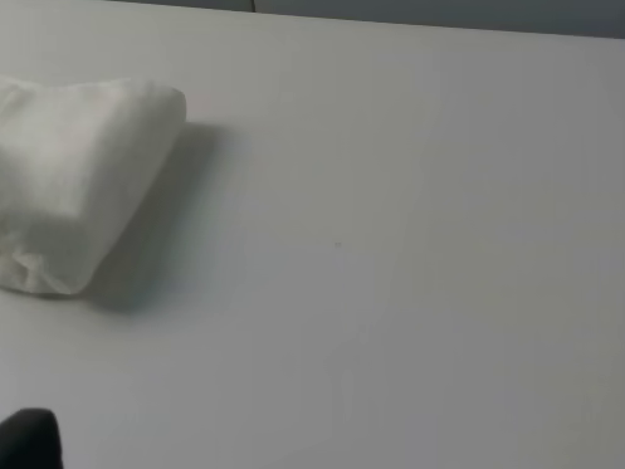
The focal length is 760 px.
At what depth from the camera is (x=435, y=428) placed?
39.9cm

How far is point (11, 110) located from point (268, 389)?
0.278 m

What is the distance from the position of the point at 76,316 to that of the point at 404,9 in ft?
1.516

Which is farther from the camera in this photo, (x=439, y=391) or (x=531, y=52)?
(x=531, y=52)

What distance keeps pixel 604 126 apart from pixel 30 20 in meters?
0.477

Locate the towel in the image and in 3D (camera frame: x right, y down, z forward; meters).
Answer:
[37,176], at (-0.166, -0.035, 0.470)

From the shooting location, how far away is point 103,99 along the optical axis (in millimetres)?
520

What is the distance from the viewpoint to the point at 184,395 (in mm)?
415

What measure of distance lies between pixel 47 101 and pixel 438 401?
335mm

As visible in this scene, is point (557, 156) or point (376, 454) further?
point (557, 156)

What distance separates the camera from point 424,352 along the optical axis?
0.429 metres

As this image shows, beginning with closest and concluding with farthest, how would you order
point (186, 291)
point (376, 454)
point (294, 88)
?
point (376, 454) < point (186, 291) < point (294, 88)

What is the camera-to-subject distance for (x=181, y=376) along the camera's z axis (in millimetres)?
423

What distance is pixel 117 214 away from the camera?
475mm

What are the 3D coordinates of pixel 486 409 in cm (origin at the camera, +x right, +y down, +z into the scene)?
(9.2, 9.3, 40.5)

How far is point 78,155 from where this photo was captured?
47.9 centimetres

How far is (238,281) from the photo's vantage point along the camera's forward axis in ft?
1.534

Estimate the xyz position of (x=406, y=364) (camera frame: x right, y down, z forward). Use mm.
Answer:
(53, 72, 425)
